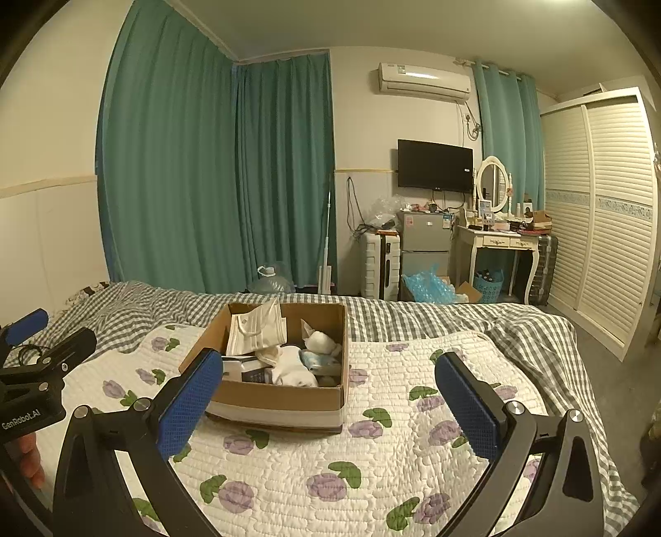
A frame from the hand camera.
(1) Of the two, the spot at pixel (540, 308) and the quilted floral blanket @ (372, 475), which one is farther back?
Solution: Looks like the spot at pixel (540, 308).
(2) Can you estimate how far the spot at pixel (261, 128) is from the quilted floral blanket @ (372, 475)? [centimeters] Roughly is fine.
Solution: 251 cm
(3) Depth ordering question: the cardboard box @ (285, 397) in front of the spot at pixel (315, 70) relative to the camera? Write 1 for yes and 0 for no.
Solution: 1
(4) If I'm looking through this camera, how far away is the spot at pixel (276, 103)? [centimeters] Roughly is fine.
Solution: Approximately 195 cm.
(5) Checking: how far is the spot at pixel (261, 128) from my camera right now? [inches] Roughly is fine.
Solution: I'd estimate 80 in.
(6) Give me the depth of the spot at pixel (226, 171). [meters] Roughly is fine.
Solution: It's about 1.92 m away.
